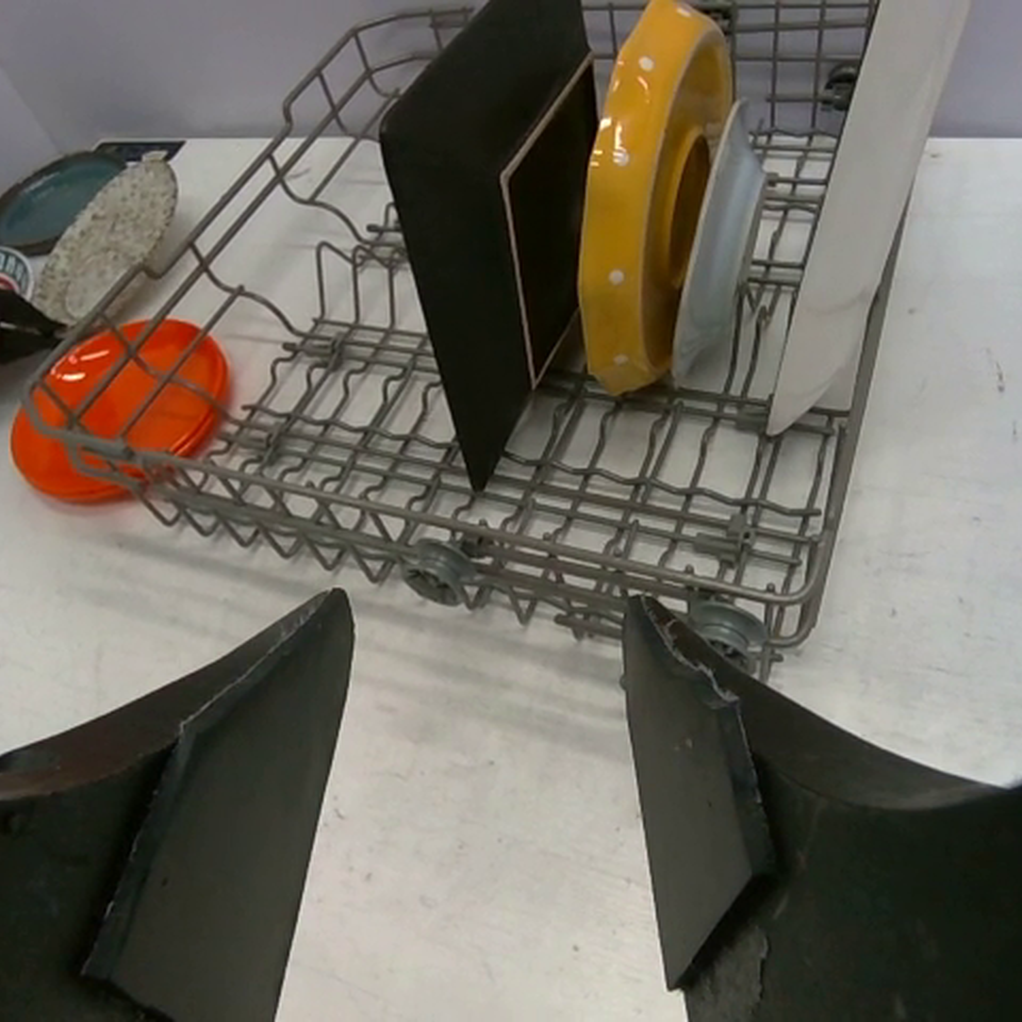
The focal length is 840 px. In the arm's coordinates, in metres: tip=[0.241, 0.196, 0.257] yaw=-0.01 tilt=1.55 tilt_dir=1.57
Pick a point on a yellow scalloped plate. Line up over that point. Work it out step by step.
Yellow scalloped plate: pixel (669, 101)
Spot straight below the gripper: (637, 922)
Gap right in the image ≈ 0.057 m
Gap up in the image ≈ 0.282 m
Image right, in the arm's axes = (cos(yaw), sin(yaw)) = (cos(-0.01), sin(-0.01)) = (1.000, -0.010)
Image up, in the arm's axes = (-sin(yaw), cos(yaw)) = (0.010, 1.000)
Move = gap right × image right + gap up × image up = 0.057 × (1.000, -0.010) + 0.282 × (0.010, 1.000) = (0.060, 0.281) m
Goal = tip + move = (0.241, 0.196) + (0.060, 0.281) = (0.301, 0.477) m
Distance to move = √(0.060² + 0.281²) = 0.287 m
Lined up before the move (within 0.02 m)? 0.287 ≥ 0.02, so no
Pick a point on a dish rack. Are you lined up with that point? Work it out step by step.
Dish rack: pixel (658, 490)
Spot straight below the gripper: (637, 922)
Gap right in the image ≈ 0.029 m
Gap up in the image ≈ 0.213 m
Image right, in the arm's axes = (cos(yaw), sin(yaw)) = (cos(-0.01), sin(-0.01)) = (1.000, -0.010)
Image up, in the arm's axes = (-sin(yaw), cos(yaw)) = (0.010, 1.000)
Move = gap right × image right + gap up × image up = 0.029 × (1.000, -0.010) + 0.213 × (0.010, 1.000) = (0.031, 0.213) m
Goal = tip + move = (0.241, 0.196) + (0.031, 0.213) = (0.272, 0.409) m
Distance to move = √(0.031² + 0.213²) = 0.215 m
Lined up (within 0.02 m)? 0.215 ≥ 0.02, so no
